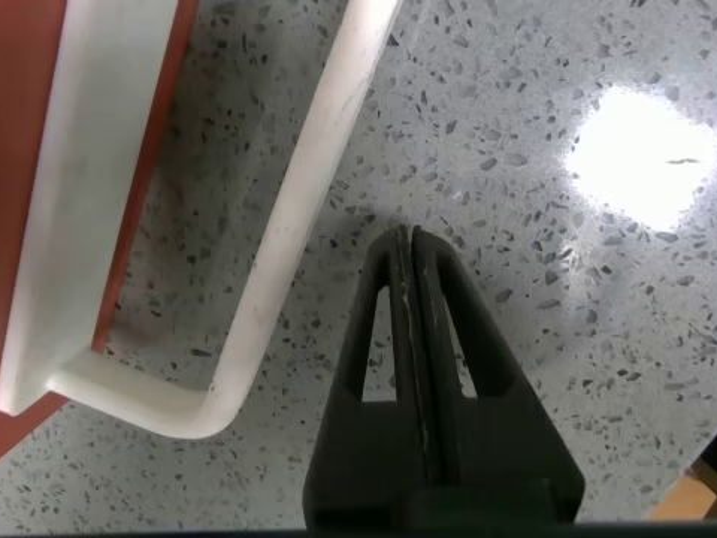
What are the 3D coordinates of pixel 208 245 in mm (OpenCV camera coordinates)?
(-46, -7, 150)

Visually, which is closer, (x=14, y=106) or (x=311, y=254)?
(x=14, y=106)

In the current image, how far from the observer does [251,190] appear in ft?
0.468

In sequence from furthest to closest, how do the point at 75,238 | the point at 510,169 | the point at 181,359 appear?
the point at 181,359, the point at 510,169, the point at 75,238

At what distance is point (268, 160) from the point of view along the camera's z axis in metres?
0.139

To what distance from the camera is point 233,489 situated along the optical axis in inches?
6.89

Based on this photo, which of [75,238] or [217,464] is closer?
[75,238]

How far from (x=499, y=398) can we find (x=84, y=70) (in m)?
0.094

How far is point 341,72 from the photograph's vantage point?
3.88 inches

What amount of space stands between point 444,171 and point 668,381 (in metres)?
0.092

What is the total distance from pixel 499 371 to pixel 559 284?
6.8cm

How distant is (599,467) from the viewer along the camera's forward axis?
5.95 inches

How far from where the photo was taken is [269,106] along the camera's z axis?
5.32 inches

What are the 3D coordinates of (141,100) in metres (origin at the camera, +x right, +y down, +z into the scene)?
(-0.050, -0.039, 0.112)

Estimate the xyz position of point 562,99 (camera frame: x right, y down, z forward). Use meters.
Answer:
(0.053, -0.044, 0.123)

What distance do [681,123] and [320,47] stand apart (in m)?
0.096

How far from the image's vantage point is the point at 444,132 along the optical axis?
130 millimetres

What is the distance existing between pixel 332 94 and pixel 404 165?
0.039 metres

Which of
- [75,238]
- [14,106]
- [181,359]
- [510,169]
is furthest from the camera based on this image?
[181,359]

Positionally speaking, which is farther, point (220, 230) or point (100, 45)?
point (220, 230)

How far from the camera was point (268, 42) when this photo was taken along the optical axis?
13.0 cm

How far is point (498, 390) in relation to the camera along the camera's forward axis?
7.8 cm

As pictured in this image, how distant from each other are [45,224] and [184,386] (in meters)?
0.082
